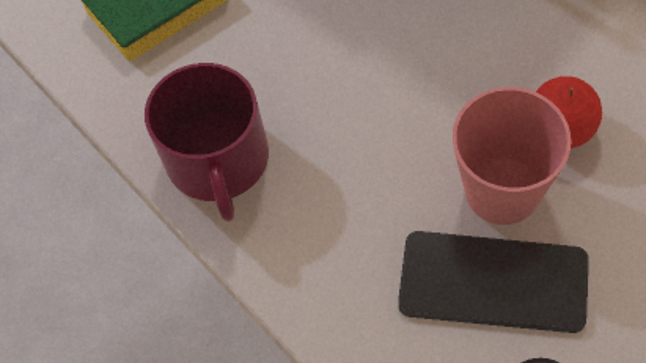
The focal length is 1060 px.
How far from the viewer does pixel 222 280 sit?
0.86 metres

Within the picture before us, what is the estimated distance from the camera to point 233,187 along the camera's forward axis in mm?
873

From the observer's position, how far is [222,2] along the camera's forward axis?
97.1 cm

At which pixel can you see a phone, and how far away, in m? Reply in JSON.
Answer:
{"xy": [494, 282], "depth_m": 0.828}

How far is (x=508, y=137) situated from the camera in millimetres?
857

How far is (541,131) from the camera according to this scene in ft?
2.72

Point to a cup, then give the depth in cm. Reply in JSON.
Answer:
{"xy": [510, 151], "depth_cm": 87.2}

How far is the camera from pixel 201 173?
843mm

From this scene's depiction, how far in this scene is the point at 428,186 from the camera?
0.88 m

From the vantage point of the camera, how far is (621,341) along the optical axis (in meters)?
0.81
